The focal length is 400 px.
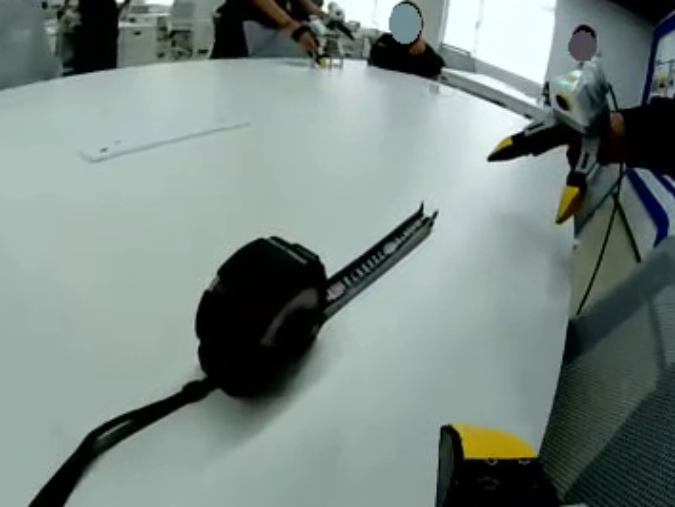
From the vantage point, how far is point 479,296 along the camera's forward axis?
1.306ft

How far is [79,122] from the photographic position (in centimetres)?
55.7

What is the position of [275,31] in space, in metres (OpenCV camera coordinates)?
(-0.202, -0.903, 1.461)

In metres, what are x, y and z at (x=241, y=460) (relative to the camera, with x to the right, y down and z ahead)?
(-0.047, 0.116, 0.200)

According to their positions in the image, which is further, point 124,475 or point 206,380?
point 206,380

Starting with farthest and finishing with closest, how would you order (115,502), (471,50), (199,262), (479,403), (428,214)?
(471,50)
(428,214)
(199,262)
(479,403)
(115,502)

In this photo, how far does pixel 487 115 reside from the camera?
1433 millimetres

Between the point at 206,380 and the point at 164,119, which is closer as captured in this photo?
the point at 206,380

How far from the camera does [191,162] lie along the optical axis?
499 millimetres

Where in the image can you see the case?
(265, 311)

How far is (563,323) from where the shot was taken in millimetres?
396

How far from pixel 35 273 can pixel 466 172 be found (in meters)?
0.696

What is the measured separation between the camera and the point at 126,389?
0.213 meters

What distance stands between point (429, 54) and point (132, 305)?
236.0 cm

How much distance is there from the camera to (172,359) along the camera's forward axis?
24.3cm

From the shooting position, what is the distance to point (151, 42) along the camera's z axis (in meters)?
3.737

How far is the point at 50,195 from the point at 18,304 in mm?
186

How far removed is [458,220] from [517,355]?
240 millimetres
